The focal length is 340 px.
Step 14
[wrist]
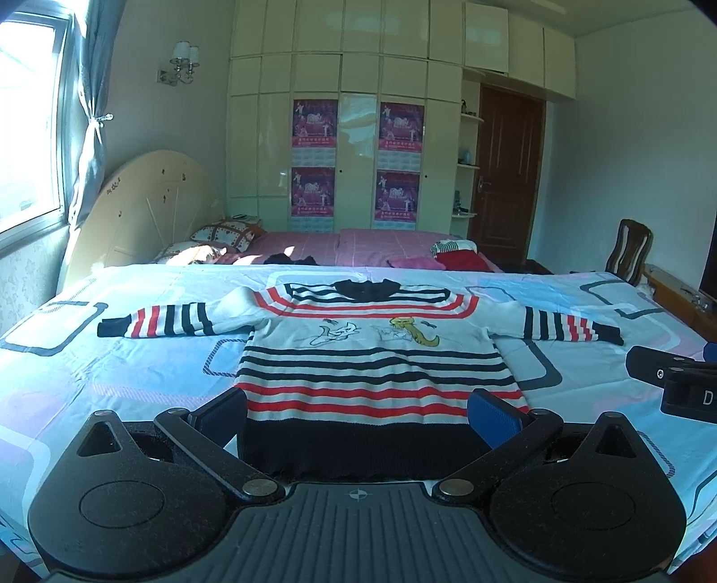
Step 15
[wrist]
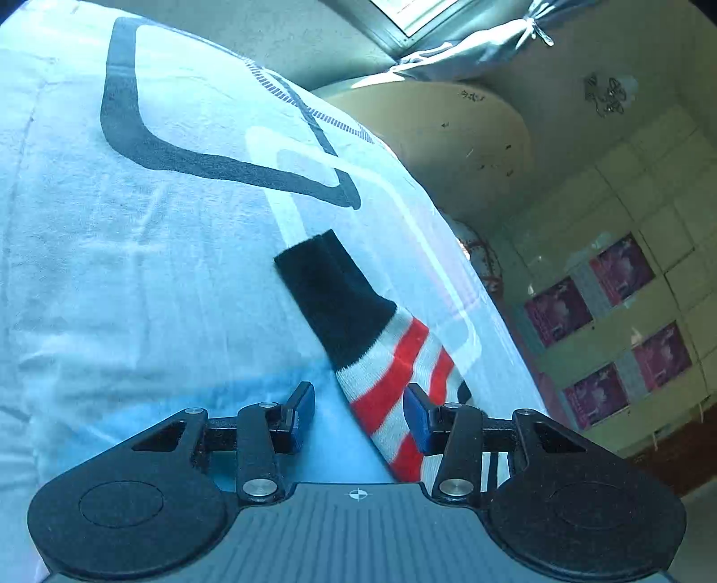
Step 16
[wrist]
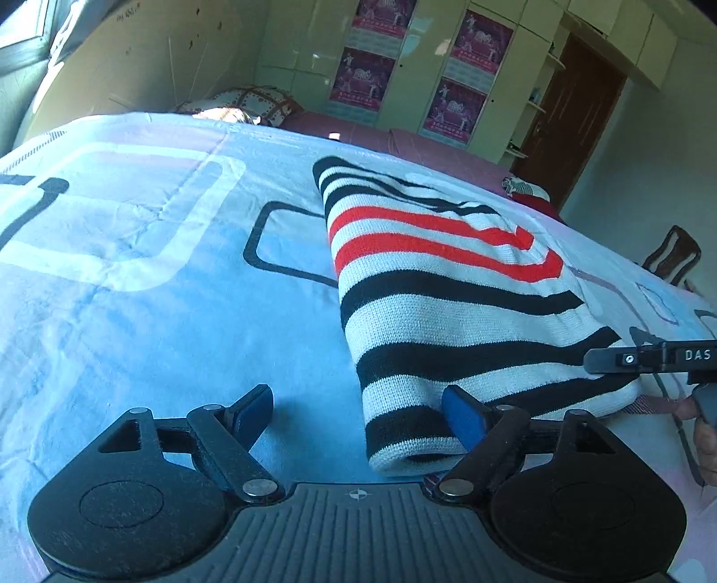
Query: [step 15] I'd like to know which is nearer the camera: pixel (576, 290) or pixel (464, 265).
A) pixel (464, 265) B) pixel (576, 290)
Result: A
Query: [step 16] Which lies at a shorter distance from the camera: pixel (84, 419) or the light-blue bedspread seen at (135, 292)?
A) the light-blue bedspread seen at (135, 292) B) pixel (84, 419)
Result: B
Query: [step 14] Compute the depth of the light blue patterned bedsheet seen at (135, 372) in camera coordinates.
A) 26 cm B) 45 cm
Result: B
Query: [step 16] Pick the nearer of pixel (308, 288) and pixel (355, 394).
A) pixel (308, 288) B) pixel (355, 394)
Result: B
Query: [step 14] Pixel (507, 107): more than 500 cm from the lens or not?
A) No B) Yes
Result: A
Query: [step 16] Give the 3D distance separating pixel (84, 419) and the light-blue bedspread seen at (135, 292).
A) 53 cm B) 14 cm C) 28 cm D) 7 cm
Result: D
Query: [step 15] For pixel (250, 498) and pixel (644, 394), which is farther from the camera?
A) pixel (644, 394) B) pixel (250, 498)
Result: A
